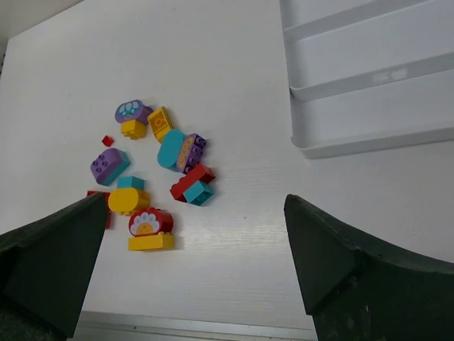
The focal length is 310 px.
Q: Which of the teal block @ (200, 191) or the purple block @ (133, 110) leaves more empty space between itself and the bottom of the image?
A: the purple block
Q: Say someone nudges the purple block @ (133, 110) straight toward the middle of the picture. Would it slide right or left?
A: right
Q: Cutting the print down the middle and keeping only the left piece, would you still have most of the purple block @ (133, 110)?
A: yes
